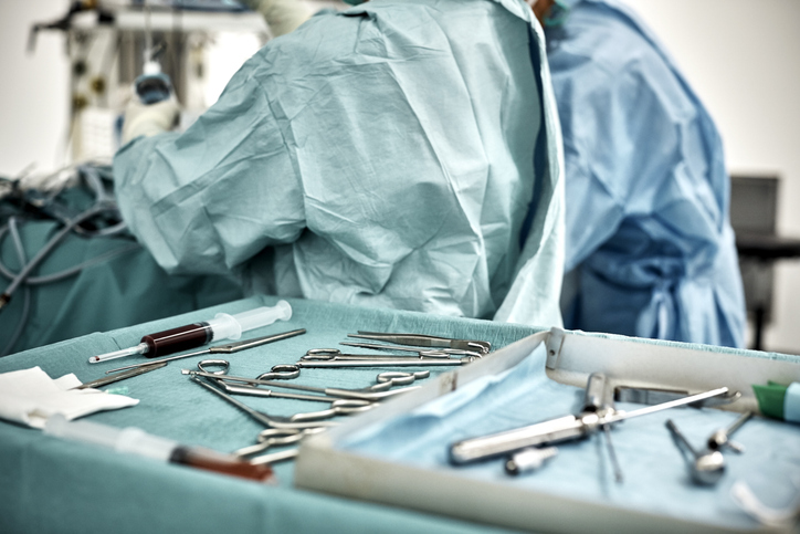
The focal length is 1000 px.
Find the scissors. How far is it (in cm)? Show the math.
Position in the image: (313, 389)
Edge pixels: (180, 372), (417, 387)
Size in the image = sqrt((417 - 180)^2 + (387 - 372)^2) = 237 px
Actual size: about 16.0 cm
Depth = focal length * actual size / size in the image = 1000 * 16.0 / 237 = 67.5 cm
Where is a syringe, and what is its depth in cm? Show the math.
Position in the image: (201, 332)
Edge pixels: (88, 360), (290, 310)
Size in the image = sqrt((290 - 88)^2 + (360 - 310)^2) = 208 px
Actual size: about 17.0 cm
Depth = focal length * actual size / size in the image = 1000 * 17.0 / 208 = 81.7 cm
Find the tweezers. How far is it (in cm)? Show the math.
Position in the image: (425, 341)
Edge pixels: (347, 334), (491, 347)
Size in the image = sqrt((491 - 347)^2 + (347 - 334)^2) = 145 px
Actual size: about 11.7 cm
Depth = focal length * actual size / size in the image = 1000 * 11.7 / 145 = 80.7 cm
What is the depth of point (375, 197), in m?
0.902
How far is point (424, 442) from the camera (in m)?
0.586
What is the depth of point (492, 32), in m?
0.952
